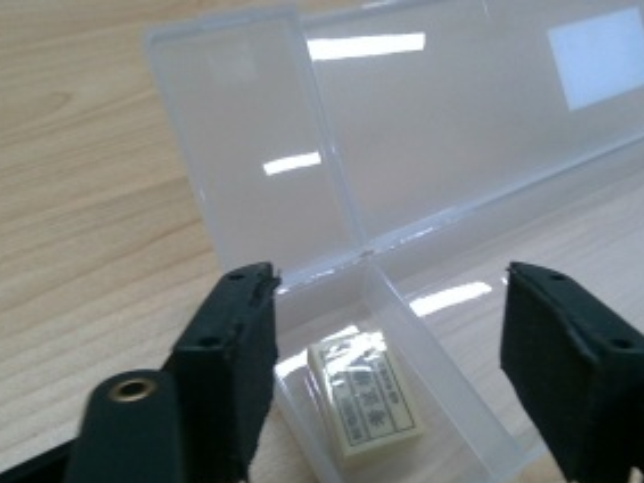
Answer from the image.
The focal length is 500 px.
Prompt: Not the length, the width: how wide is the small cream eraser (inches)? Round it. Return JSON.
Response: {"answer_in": 1}

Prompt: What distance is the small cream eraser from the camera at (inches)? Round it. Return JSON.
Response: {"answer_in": 5}

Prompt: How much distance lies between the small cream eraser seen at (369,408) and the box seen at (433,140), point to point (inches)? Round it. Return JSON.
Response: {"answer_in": 3}

